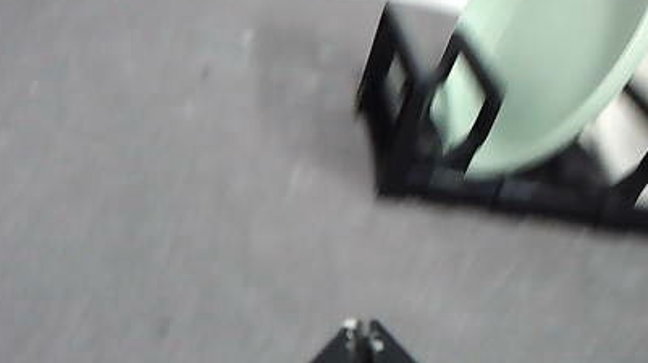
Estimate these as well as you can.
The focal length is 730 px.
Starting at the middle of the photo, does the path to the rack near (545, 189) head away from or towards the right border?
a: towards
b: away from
a: towards
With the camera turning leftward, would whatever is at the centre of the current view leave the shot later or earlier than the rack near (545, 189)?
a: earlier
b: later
b: later
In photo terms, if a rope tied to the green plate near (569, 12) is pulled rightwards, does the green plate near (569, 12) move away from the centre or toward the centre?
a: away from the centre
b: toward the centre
a: away from the centre
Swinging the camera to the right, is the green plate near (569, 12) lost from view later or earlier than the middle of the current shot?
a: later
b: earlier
a: later
